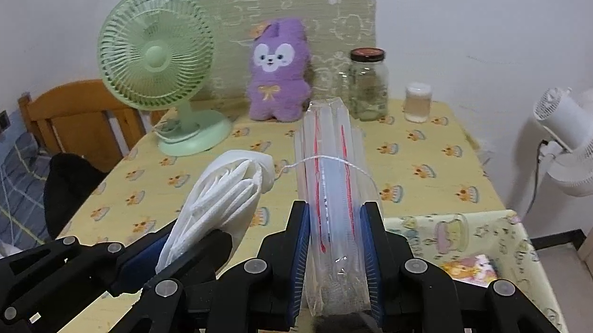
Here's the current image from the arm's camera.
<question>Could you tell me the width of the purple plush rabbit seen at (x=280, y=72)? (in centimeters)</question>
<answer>12.3 cm</answer>
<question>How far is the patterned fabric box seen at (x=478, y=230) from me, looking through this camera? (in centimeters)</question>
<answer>23.2 cm</answer>
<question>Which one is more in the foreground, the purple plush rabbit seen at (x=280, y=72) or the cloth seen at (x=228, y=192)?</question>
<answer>the cloth</answer>
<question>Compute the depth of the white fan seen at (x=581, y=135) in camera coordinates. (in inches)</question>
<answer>19.4 in</answer>
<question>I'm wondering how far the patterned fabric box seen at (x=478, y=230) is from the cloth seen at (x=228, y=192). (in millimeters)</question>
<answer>219 mm</answer>
